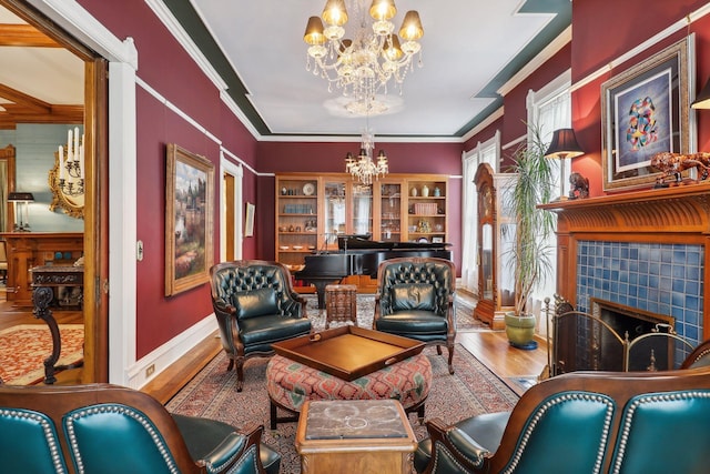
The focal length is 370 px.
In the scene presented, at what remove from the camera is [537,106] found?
4449 mm

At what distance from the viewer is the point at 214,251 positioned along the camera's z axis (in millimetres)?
4926

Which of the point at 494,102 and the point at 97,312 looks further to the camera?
the point at 494,102

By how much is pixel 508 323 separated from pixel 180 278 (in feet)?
11.3

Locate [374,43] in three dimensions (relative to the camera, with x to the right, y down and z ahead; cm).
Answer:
(14, -140, 271)

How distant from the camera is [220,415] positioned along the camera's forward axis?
8.18ft

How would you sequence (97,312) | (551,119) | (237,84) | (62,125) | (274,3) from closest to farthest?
(97,312) → (274,3) → (551,119) → (237,84) → (62,125)

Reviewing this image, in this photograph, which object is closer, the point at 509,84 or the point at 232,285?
the point at 232,285

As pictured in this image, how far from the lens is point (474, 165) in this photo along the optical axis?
7441 millimetres

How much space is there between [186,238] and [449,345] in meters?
2.77

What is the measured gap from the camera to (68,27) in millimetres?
2186

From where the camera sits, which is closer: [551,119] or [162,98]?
[162,98]

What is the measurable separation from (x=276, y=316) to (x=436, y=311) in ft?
5.10

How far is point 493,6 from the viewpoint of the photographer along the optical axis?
3326 mm

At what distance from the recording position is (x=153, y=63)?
125 inches

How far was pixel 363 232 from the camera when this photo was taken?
769cm

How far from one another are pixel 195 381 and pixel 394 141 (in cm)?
613

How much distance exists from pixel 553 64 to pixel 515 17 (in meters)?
0.93

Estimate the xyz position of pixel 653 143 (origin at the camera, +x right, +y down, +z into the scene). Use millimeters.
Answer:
(1845, -575, 2314)

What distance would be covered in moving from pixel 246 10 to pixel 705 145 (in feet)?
11.5

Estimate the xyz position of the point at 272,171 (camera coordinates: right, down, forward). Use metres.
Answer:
(-1.73, -1.37, 7.84)

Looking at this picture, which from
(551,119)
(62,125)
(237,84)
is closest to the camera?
(551,119)

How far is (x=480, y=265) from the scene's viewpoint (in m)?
5.28
